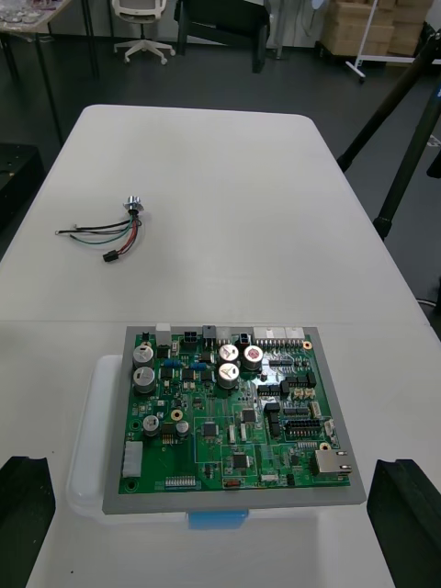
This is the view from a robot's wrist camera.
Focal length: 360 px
Tell me how far it is between the surface at <400, 399> and the surface at <135, 303>. Answer in mm.
~400 mm.

Is the camera closer to the surface at <368, 288> than to the surface at <356, 96>?
Yes.

From the viewpoint of this shot, is the surface at <400, 399> under 250 mm away?
No.

